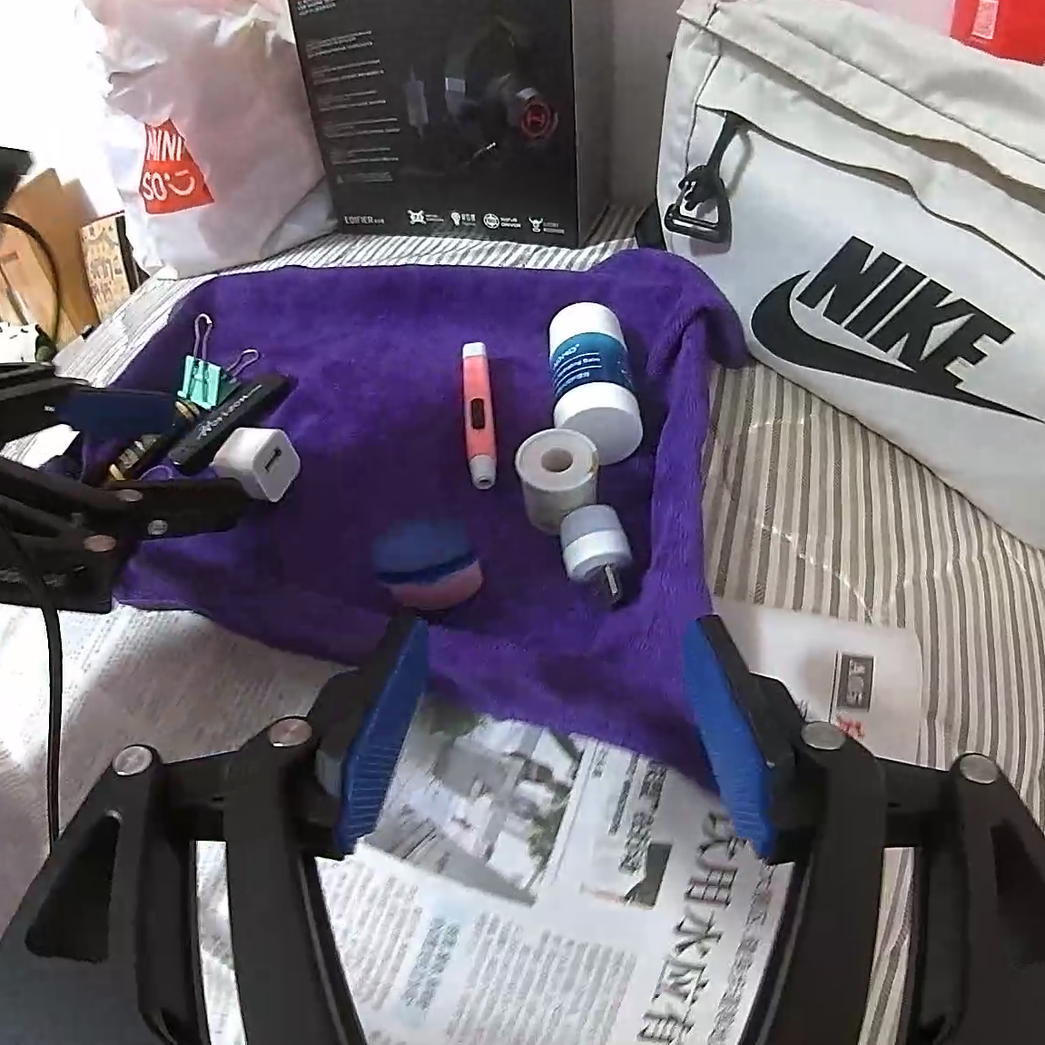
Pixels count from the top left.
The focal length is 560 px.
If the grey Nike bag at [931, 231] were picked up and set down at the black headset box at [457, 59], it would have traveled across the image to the left.
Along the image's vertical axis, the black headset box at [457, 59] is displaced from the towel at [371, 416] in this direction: up.
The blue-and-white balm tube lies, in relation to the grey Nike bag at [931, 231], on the left side of it in the image.
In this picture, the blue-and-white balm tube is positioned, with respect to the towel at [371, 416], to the right.
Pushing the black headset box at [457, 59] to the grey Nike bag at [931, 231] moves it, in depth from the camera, closer
